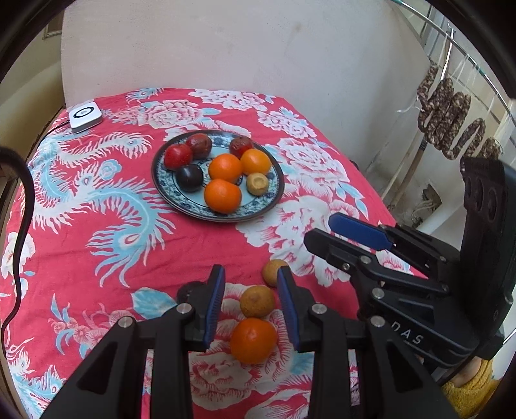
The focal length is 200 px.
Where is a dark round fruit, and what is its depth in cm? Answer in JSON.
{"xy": [189, 176], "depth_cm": 17.5}
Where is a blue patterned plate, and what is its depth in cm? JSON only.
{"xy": [192, 204], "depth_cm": 18.0}
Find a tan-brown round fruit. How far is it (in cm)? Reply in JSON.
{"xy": [257, 300], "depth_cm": 13.0}
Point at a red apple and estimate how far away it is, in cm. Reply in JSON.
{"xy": [178, 154], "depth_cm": 17.9}
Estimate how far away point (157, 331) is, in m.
0.061
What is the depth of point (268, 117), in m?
0.359
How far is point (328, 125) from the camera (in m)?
0.616
